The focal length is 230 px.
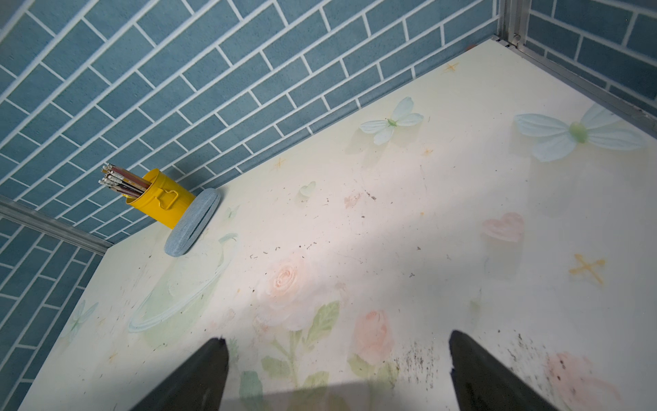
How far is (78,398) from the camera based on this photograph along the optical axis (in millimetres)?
418

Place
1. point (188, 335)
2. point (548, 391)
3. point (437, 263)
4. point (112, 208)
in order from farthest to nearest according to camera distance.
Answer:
point (112, 208)
point (188, 335)
point (437, 263)
point (548, 391)

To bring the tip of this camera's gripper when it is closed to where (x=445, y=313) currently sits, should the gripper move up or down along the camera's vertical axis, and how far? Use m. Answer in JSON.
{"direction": "down", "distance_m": 0.044}

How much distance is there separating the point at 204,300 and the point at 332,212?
263 mm

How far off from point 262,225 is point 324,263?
169mm

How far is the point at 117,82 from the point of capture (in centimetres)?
43.7

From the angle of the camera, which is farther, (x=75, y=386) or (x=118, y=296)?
(x=118, y=296)

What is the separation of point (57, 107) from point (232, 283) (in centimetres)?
48.7

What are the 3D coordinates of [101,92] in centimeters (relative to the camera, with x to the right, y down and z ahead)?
(-44.3, -21.7, 44.7)

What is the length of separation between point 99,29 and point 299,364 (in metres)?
0.573

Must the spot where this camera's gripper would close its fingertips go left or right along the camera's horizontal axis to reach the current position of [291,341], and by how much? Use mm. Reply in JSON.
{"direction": "left", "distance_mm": 50}

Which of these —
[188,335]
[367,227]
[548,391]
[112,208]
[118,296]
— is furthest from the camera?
[112,208]

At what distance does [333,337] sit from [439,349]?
0.113 m

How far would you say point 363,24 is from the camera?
0.409m

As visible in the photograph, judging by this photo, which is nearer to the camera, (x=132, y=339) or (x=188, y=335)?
(x=188, y=335)

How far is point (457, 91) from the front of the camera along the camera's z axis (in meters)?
0.392

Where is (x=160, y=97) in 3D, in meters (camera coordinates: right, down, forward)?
(-0.344, -0.216, 0.467)

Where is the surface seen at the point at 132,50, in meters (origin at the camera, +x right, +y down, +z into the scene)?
(-0.348, -0.265, 0.405)

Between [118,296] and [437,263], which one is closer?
[437,263]

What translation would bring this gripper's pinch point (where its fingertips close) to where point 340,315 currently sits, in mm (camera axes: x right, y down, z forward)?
(11, 64, 183)

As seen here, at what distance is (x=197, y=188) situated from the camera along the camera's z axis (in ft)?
2.127

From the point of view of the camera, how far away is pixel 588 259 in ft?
0.676

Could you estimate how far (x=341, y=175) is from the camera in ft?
1.352

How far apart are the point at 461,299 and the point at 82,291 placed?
3.178ft

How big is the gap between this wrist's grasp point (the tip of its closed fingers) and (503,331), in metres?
0.195

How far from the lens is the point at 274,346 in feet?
0.967

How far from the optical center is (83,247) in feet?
2.293
